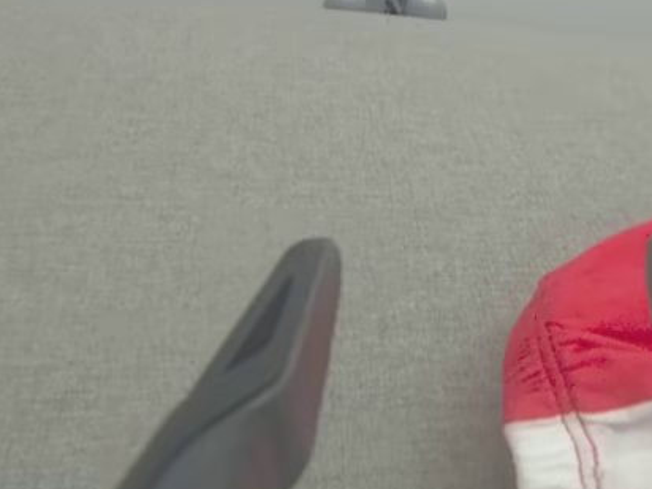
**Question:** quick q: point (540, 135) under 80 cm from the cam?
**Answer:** Yes

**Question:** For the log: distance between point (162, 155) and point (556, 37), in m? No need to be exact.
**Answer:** 0.25 m

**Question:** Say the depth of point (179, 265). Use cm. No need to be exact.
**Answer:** 26 cm

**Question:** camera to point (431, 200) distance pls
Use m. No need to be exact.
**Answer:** 0.29 m

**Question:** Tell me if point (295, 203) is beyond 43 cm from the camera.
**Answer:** No

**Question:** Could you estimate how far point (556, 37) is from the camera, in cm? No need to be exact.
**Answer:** 43 cm

